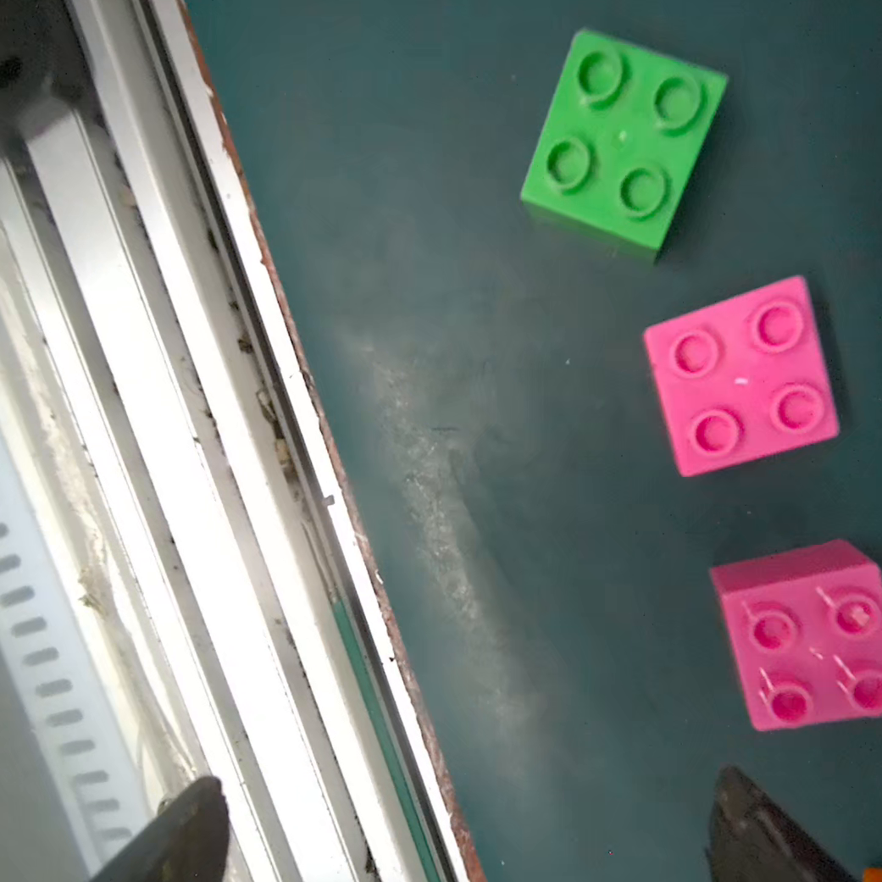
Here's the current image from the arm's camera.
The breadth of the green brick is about 32 millimetres.
